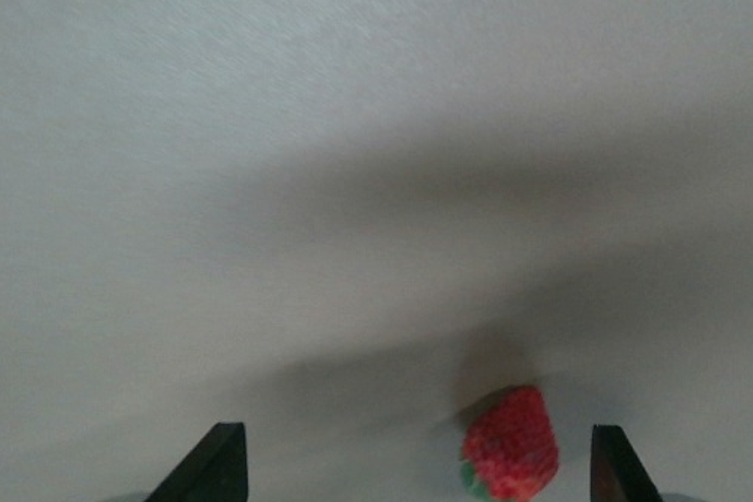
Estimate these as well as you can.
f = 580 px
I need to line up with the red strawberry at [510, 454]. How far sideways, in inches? right: 1.1 inches
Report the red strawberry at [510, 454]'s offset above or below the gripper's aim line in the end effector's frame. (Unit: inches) down: 0.6 inches
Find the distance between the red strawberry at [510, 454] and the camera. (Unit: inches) 7.2 inches
